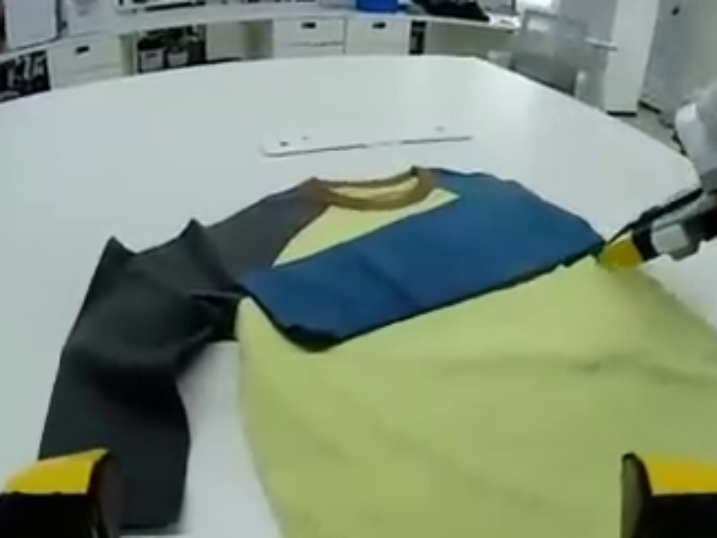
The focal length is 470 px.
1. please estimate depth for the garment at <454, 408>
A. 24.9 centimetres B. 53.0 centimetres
A
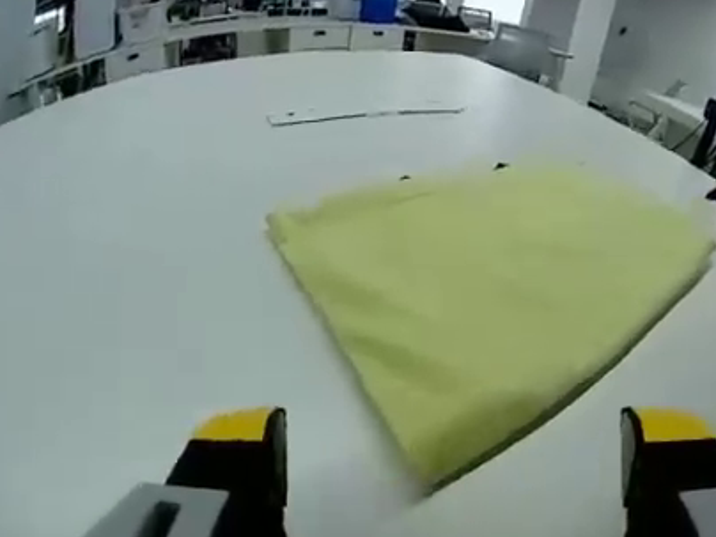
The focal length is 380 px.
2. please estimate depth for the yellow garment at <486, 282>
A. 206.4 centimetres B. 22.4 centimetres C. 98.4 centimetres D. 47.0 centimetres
B
